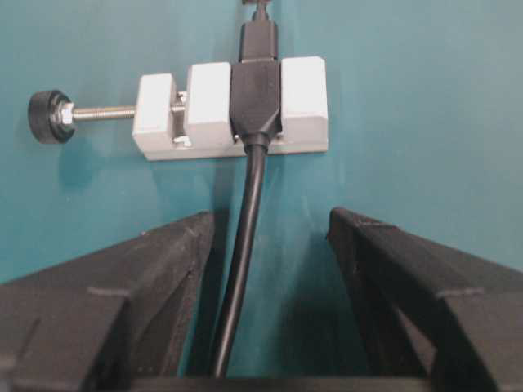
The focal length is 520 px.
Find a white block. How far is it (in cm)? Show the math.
Pixel: (304, 77)
Endpoints: (304, 57), (304, 144)
Apparent size = 144 − 57 = 87 px
Actual size ≈ 2.5 cm
Distance = focal length × actual size / apparent size = 520 × 2.5 / 87 = 14.9 cm
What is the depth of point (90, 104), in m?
0.18
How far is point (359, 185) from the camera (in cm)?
15.8
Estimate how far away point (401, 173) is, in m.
0.16
